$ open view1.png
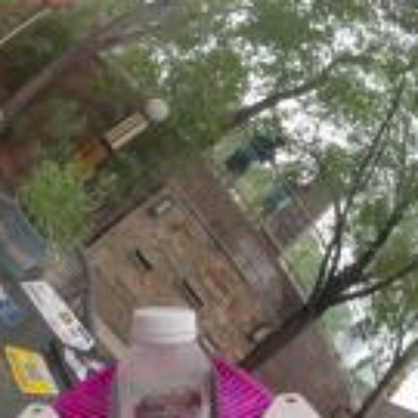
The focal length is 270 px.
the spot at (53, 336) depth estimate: 0.41 metres
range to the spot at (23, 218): 0.46 metres
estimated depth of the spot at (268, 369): 3.47 metres
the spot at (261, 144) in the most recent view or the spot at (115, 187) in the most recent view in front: the spot at (115, 187) in the most recent view
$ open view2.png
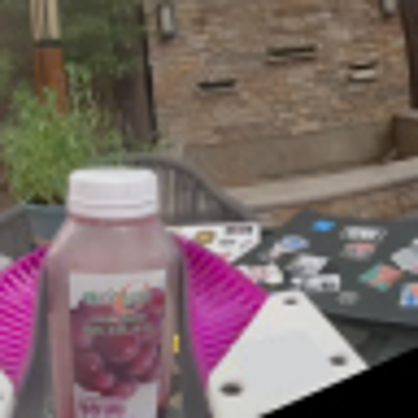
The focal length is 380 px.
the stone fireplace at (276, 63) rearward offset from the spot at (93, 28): 0.83 metres
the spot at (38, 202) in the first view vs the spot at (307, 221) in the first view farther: the spot at (307, 221) in the first view
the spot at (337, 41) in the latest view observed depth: 3.14 metres
